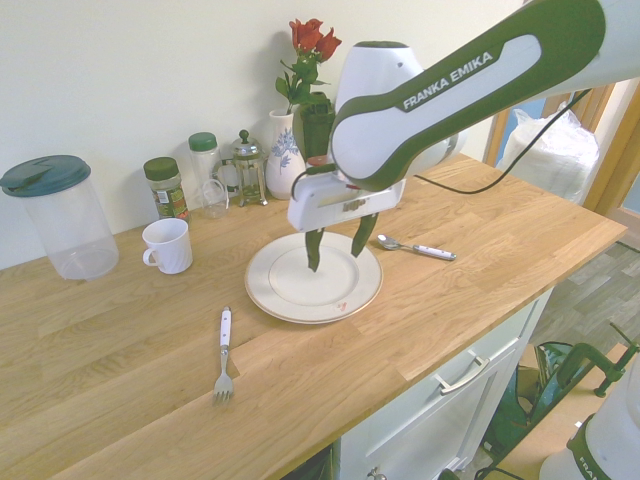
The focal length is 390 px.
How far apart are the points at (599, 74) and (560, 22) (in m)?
0.053
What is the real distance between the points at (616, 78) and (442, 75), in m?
0.129
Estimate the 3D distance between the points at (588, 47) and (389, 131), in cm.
16.0
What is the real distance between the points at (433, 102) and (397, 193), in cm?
30.4
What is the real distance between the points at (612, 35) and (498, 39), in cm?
7.2
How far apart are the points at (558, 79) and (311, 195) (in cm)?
31.7
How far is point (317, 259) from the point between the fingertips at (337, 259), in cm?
5.9
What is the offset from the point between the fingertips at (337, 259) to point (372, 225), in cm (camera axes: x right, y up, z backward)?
5.8, 5.9, 2.1
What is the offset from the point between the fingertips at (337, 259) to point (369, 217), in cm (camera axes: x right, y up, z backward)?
5.1, 7.1, 3.8
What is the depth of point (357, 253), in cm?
70.3
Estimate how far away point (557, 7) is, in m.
0.273
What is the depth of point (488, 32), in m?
0.304
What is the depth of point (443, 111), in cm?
34.0
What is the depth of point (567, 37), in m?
0.273
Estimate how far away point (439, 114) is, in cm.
34.3
